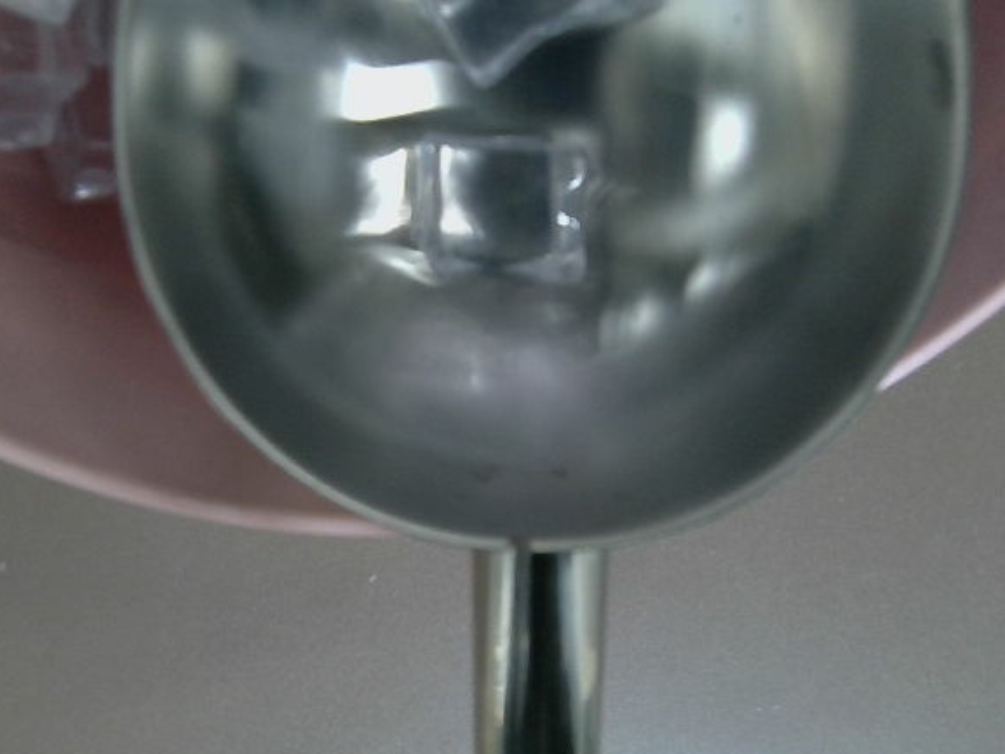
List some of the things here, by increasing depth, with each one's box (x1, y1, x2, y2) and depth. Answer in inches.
- clear plastic ice cube: [411, 134, 592, 284], 4.1 in
- clear plastic ice cube: [45, 70, 117, 202], 5.2 in

